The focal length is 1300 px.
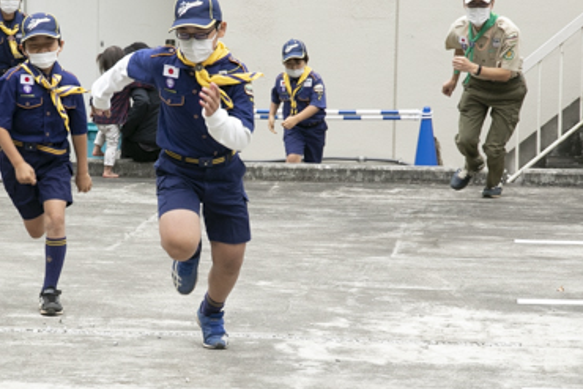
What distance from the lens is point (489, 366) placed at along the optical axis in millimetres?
6101

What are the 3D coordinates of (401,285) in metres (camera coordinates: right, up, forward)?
(0.67, -0.56, 8.05)

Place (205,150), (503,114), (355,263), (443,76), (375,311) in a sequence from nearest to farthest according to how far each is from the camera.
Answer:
(205,150) < (375,311) < (355,263) < (503,114) < (443,76)

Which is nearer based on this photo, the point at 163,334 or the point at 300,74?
the point at 163,334

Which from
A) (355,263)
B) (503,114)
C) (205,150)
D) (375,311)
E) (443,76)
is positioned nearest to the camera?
(205,150)

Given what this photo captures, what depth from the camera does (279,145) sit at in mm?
15966

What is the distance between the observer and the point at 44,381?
18.6ft

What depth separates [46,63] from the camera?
24.1 feet

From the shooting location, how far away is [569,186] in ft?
43.0

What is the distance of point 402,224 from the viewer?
34.8ft

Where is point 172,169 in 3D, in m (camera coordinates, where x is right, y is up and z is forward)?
(-0.57, 0.12, 6.21)

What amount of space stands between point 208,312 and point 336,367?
0.74 metres

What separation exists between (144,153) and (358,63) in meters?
3.33

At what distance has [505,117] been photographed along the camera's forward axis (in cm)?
1173

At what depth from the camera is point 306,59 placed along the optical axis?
42.9ft

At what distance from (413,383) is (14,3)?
613 cm

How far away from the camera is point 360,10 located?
51.2ft

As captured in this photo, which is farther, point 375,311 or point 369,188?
point 369,188

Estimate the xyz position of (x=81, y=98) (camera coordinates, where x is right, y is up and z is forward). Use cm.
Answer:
(-121, 55, 751)

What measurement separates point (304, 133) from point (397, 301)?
20.1 ft

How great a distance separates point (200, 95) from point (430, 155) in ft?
31.1

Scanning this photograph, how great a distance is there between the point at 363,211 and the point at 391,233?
1.23 meters
